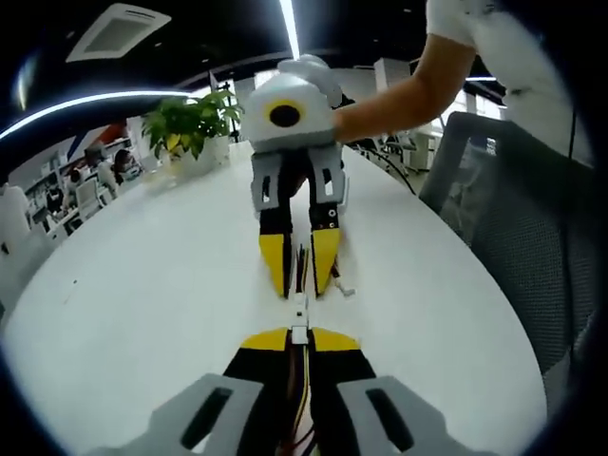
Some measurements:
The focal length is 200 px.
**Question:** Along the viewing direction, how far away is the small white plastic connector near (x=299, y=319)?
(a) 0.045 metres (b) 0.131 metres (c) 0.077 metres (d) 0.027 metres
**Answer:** b

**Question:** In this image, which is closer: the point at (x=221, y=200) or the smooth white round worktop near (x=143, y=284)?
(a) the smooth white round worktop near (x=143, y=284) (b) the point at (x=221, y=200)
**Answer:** a

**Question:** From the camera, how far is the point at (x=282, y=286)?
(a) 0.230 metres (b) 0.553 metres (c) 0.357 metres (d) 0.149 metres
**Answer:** d

